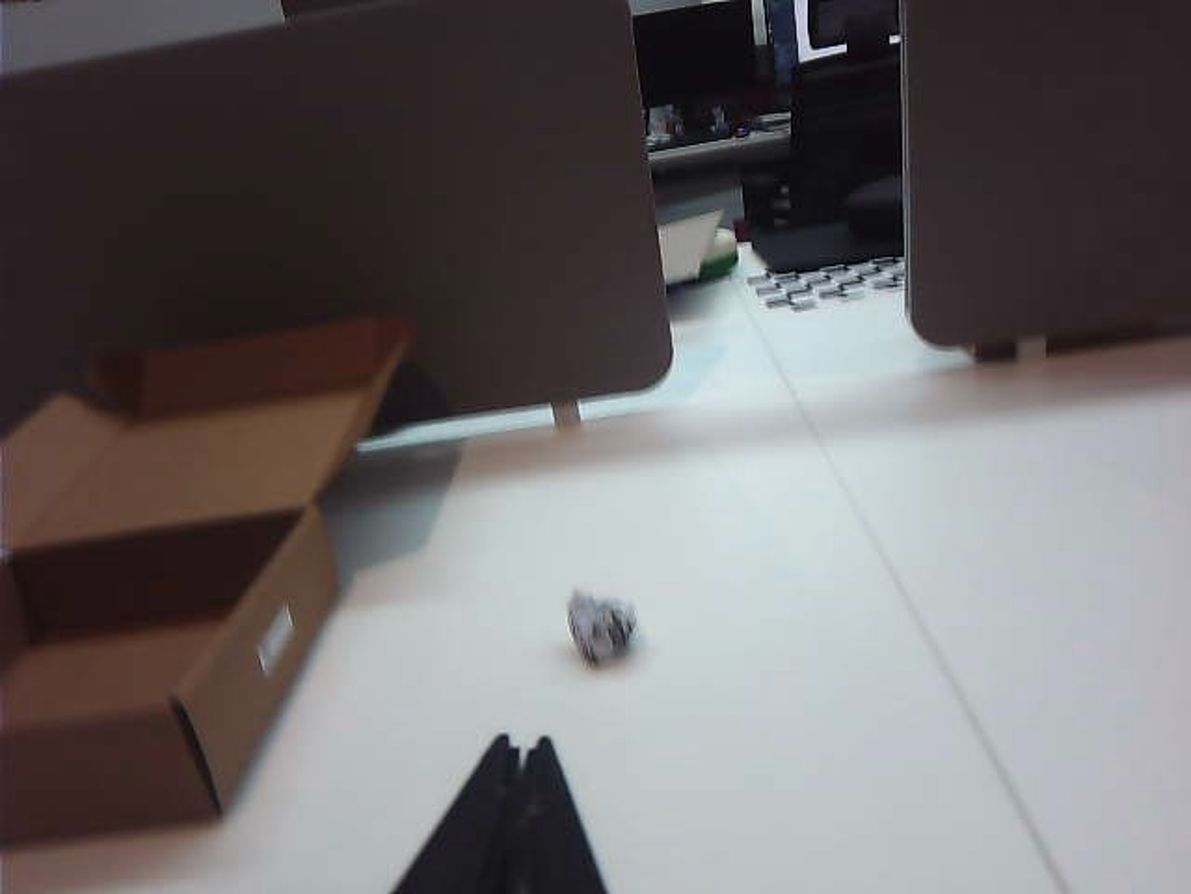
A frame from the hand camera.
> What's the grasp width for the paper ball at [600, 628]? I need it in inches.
1.4 inches.
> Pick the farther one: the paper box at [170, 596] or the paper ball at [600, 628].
The paper box.
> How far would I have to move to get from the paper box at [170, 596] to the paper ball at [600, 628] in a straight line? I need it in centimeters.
29.6 centimeters.
